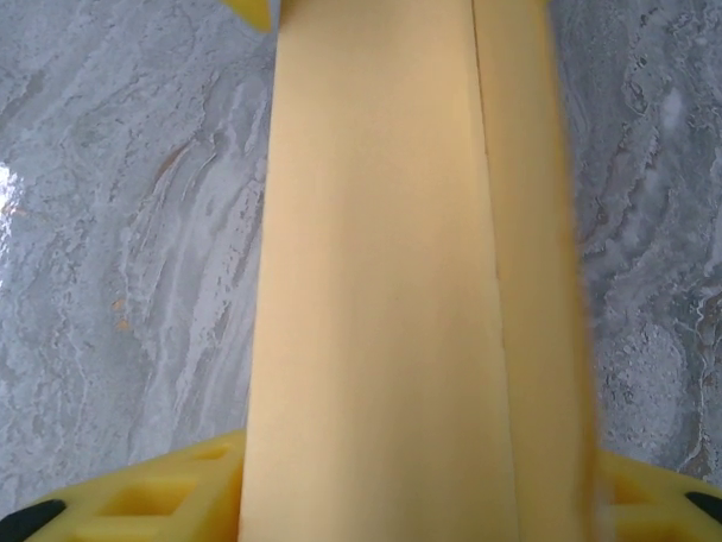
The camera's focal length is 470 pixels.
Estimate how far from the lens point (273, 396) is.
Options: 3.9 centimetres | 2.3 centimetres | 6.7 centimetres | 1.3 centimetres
6.7 centimetres
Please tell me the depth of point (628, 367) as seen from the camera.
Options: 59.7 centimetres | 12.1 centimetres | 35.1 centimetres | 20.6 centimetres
20.6 centimetres
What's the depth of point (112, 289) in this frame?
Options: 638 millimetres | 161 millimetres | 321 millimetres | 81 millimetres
161 millimetres
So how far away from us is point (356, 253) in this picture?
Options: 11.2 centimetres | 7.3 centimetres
7.3 centimetres
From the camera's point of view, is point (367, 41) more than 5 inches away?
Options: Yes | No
No
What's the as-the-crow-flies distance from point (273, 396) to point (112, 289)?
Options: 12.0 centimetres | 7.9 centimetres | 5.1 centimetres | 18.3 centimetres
12.0 centimetres
